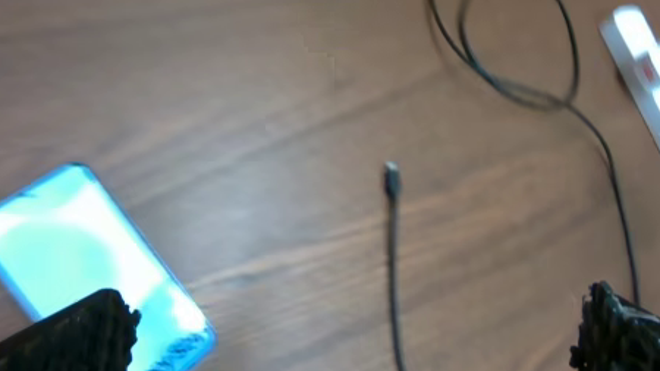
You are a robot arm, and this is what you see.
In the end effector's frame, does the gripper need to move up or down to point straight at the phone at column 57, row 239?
down

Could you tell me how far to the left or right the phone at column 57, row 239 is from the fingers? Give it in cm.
left by 19 cm

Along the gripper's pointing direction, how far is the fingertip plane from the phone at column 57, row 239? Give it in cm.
about 17 cm

